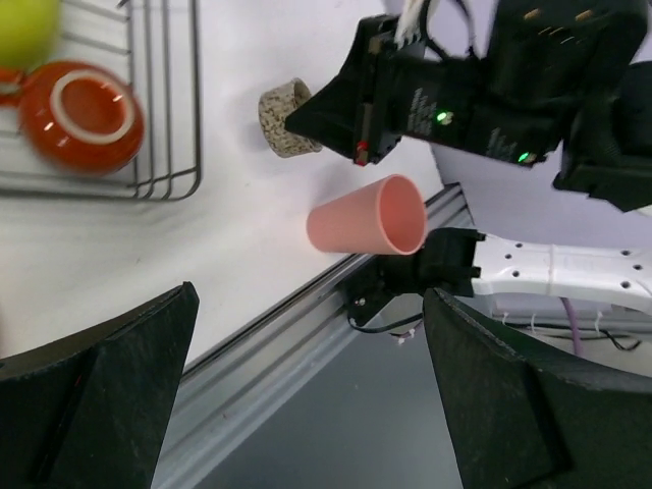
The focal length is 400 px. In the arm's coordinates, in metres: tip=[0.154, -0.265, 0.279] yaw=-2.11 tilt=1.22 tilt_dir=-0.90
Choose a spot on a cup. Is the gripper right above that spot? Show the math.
Cup: pixel (351, 228)
Where the gripper would land: (102, 309)
Gap right in the image ≈ 0.217 m
Gap up in the image ≈ 0.093 m
Image right, in the arm's axes = (cos(yaw), sin(yaw)) = (cos(-2.11), sin(-2.11)) = (-0.513, -0.858)
Image up, in the arm's axes = (-sin(yaw), cos(yaw)) = (0.858, -0.513)
Move = gap right * image right + gap up * image up = 0.217 * (-0.513, -0.858) + 0.093 * (0.858, -0.513) = (-0.032, -0.234) m
Target = tip + move = (0.154, -0.265) + (-0.032, -0.234) = (0.122, -0.499) m
Distance to move = sqrt((-0.032)^2 + (-0.234)^2) = 0.236 m
Lined up (within 0.02 m)? 0.236 >= 0.02, so no
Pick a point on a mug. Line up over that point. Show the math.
Mug: pixel (83, 119)
Where the gripper would land: (102, 309)
Gap right in the image ≈ -0.048 m
Gap up in the image ≈ 0.124 m
Image right, in the arm's axes = (cos(yaw), sin(yaw)) = (cos(-2.11), sin(-2.11)) = (-0.513, -0.858)
Image up, in the arm's axes = (-sin(yaw), cos(yaw)) = (0.858, -0.513)
Move = gap right * image right + gap up * image up = -0.048 * (-0.513, -0.858) + 0.124 * (0.858, -0.513) = (0.131, -0.022) m
Target = tip + move = (0.154, -0.265) + (0.131, -0.022) = (0.285, -0.287) m
Distance to move = sqrt(0.131^2 + (-0.022)^2) = 0.133 m
Lined up before the move (within 0.02 m)? 0.133 >= 0.02, so no
